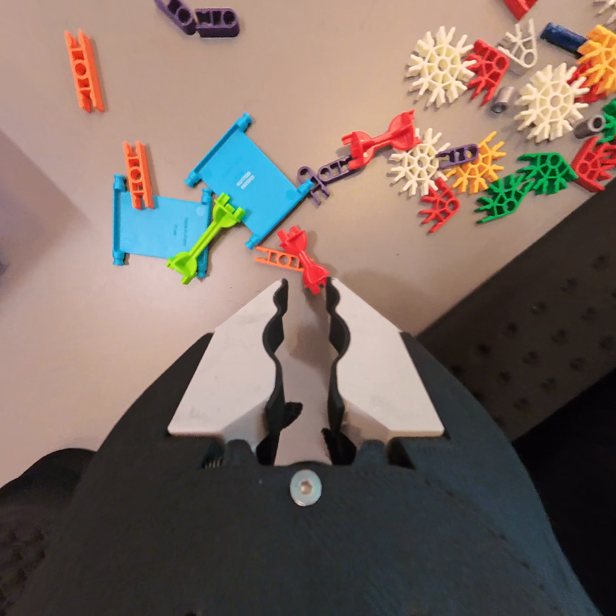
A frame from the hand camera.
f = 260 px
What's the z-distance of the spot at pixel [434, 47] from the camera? roughly 15 cm
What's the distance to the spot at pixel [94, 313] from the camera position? roughly 18 cm
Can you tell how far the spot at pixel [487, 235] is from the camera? roughly 17 cm
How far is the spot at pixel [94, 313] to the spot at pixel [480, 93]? roughly 29 cm
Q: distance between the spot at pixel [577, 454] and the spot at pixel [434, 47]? roughly 26 cm
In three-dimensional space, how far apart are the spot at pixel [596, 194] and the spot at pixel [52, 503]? roughly 40 cm
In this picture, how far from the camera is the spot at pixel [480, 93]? roughly 16 cm
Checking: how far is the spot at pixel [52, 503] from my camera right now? roughly 16 cm
